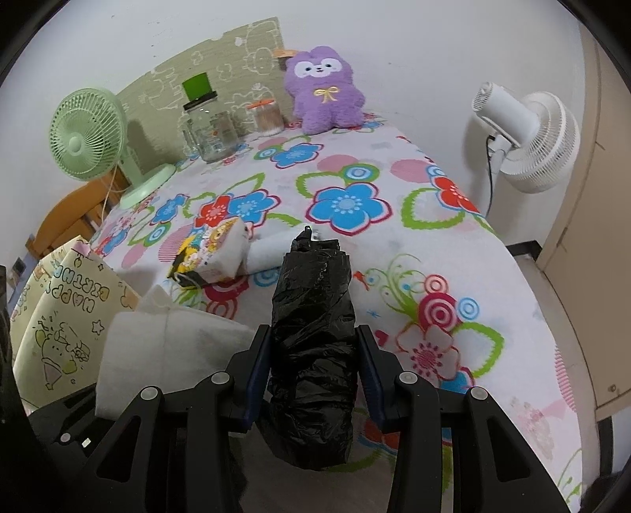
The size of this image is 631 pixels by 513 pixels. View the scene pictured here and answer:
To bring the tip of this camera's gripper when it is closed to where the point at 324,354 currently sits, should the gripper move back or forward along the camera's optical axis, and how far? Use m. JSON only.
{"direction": "back", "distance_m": 0.037}

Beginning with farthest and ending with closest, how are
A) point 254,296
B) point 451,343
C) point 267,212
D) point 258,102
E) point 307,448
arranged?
point 258,102, point 267,212, point 254,296, point 451,343, point 307,448

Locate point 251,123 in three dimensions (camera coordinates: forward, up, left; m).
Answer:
(0.492, 0.353, 0.150)

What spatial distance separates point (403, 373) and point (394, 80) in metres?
0.612

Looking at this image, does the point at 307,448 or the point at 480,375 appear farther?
the point at 480,375

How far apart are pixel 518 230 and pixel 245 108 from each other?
1.129 m

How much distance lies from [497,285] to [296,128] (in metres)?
0.458

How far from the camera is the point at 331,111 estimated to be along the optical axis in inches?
14.20

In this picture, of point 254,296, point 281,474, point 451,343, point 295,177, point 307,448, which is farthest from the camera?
point 295,177

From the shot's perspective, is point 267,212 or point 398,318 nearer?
point 398,318

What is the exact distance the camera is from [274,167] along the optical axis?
0.323 m

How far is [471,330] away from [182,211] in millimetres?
357

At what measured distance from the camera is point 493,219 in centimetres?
74.4

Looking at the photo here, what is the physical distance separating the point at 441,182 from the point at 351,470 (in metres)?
0.264

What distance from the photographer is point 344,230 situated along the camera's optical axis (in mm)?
201

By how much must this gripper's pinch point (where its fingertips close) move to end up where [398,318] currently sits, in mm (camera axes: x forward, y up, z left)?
(11, 7, -51)

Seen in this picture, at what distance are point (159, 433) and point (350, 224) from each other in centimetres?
19.5

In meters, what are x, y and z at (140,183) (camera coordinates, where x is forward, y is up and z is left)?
(0.442, 0.207, 0.411)

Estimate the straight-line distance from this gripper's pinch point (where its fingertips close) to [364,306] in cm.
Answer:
4.0

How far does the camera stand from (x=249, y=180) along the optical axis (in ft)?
1.024

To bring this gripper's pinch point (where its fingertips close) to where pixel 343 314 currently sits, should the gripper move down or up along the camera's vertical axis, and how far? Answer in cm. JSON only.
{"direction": "up", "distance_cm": 1.8}

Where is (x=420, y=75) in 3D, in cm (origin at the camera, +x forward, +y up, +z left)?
(40.0, 46.6, -25.7)

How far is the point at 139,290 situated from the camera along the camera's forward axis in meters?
0.215

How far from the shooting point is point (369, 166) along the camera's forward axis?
269mm

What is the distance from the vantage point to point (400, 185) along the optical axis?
9.04 inches

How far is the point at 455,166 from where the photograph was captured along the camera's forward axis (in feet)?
1.919
